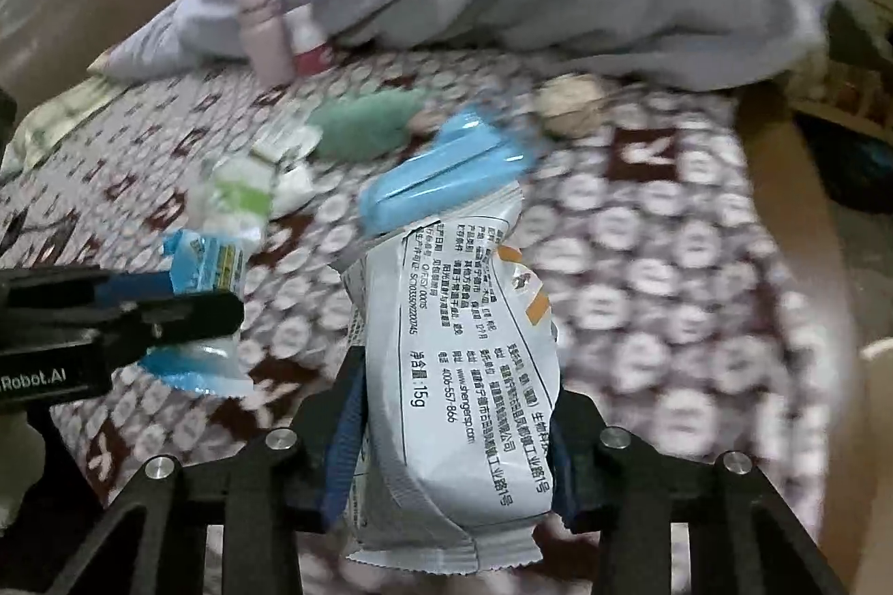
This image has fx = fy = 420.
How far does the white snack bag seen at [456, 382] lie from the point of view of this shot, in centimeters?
9.5 cm or so.
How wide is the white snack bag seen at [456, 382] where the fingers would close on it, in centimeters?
Probably around 4.6 cm.
